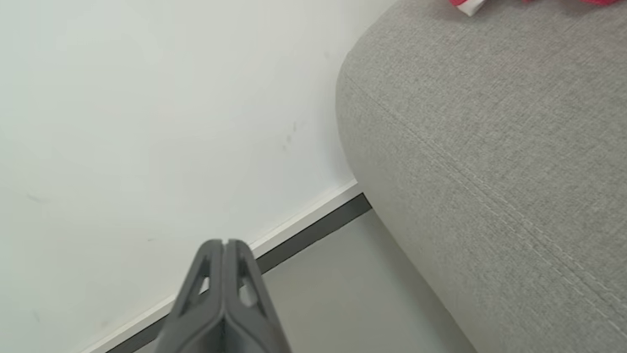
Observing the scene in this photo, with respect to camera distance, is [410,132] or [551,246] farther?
[410,132]

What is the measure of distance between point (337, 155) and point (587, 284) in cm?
50.7

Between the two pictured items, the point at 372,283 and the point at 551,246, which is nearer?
the point at 551,246

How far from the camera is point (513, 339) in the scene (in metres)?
0.246

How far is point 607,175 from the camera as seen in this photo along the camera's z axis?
0.215 meters

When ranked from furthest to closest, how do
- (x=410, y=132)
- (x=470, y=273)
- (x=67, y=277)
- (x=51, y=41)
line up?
(x=67, y=277) → (x=51, y=41) → (x=410, y=132) → (x=470, y=273)

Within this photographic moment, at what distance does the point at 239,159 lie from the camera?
64.7 centimetres

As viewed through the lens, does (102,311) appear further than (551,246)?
Yes

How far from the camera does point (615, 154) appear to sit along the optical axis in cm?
21.7

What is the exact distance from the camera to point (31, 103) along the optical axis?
50.5 centimetres

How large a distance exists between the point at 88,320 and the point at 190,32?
0.575 metres

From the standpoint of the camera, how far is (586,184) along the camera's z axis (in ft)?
0.721

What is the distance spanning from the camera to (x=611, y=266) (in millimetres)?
198

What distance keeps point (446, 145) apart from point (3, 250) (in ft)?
2.239

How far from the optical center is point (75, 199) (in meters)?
0.589

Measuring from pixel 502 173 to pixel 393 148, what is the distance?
10.7cm

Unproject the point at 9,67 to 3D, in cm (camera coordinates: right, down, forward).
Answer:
(-38.7, -14.6, 47.5)

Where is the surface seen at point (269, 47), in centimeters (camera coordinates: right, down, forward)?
(-6.2, -17.4, 57.9)

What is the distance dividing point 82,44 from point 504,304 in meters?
0.528

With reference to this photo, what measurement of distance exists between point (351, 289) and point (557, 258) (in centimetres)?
47.2

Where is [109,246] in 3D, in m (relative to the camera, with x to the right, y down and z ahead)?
(-0.352, 0.118, 0.650)

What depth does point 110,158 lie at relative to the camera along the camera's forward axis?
1.895 ft

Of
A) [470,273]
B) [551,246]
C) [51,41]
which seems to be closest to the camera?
[551,246]
